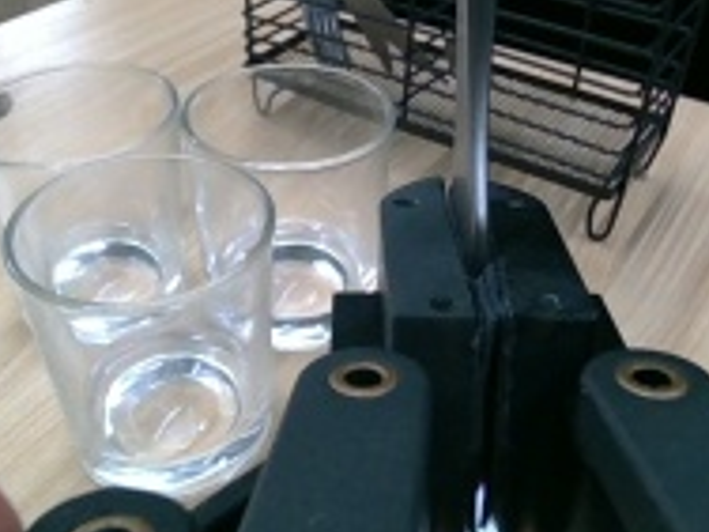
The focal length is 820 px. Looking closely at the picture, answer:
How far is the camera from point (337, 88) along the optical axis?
0.30 metres

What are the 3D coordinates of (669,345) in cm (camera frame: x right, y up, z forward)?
(12.1, -3.0, 31.3)

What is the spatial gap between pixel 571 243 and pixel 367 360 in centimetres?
30.3

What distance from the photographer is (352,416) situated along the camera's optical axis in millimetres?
68

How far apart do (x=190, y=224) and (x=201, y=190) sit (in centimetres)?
1.7

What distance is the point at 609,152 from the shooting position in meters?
0.40

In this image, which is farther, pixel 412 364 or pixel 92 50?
pixel 92 50

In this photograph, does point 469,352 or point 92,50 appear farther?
point 92,50

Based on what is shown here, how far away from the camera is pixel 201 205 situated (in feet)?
0.87

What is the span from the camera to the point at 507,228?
0.10 meters

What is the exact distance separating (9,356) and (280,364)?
10.0cm

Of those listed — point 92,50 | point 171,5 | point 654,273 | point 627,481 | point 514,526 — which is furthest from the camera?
point 171,5

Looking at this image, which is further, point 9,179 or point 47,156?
point 47,156

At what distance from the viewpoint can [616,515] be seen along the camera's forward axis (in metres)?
0.07

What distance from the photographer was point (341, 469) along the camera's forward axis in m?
0.06

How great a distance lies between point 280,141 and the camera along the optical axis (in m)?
0.32

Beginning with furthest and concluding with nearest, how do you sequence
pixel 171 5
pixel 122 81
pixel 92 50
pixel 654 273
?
pixel 171 5, pixel 92 50, pixel 654 273, pixel 122 81

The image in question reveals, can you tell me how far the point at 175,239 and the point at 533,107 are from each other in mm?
247

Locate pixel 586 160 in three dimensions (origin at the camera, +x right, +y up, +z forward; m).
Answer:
(0.117, 0.053, 0.404)

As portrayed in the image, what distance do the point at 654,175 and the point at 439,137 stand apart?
11.0 cm

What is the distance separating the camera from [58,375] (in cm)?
23.3

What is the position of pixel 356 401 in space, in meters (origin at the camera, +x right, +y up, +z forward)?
(0.000, -0.011, 0.070)

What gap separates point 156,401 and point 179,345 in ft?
0.08
